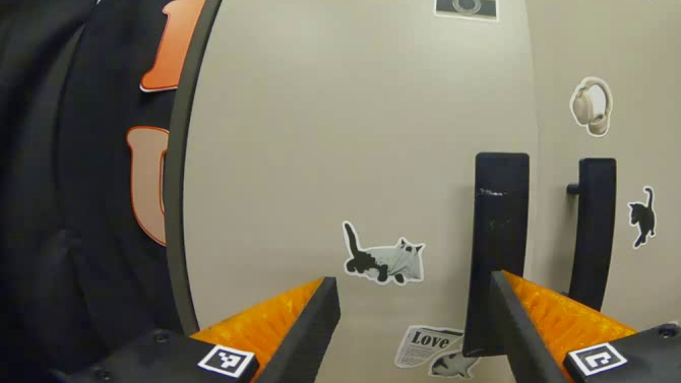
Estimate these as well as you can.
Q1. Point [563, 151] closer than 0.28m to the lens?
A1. yes

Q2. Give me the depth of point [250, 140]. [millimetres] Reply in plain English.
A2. The camera is separated from point [250, 140] by 220mm.

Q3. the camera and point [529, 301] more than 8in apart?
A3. no

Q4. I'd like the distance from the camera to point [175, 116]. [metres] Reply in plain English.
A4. Relative to the camera, point [175, 116] sits at a depth of 0.228m.

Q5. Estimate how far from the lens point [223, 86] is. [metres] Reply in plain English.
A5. The camera is separated from point [223, 86] by 0.223m.

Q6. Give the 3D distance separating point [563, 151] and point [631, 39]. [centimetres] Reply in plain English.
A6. A straight line from point [563, 151] to point [631, 39] would be 16.1cm long.

